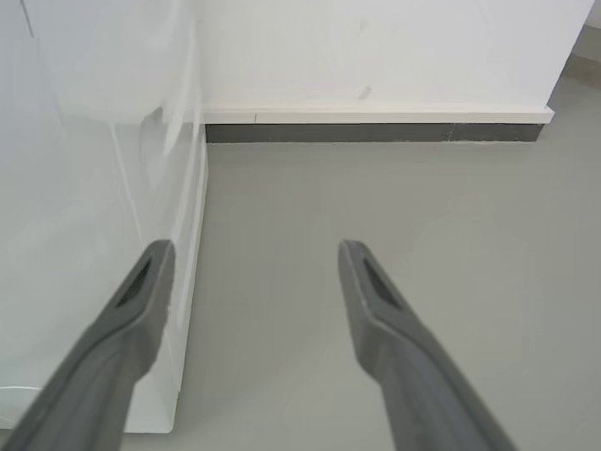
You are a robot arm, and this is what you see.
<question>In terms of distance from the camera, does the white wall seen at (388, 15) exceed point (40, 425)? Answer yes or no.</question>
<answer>yes</answer>
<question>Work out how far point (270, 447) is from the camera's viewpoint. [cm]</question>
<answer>I'd estimate 44.2 centimeters.</answer>
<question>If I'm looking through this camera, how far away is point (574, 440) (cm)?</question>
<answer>Looks like 48.2 centimeters.</answer>
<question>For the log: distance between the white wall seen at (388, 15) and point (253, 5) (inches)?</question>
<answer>Around 9.1 inches, point to point.</answer>
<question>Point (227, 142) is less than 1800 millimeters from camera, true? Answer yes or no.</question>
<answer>yes</answer>
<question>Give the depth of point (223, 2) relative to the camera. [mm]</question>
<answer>I'd say 695 millimeters.</answer>
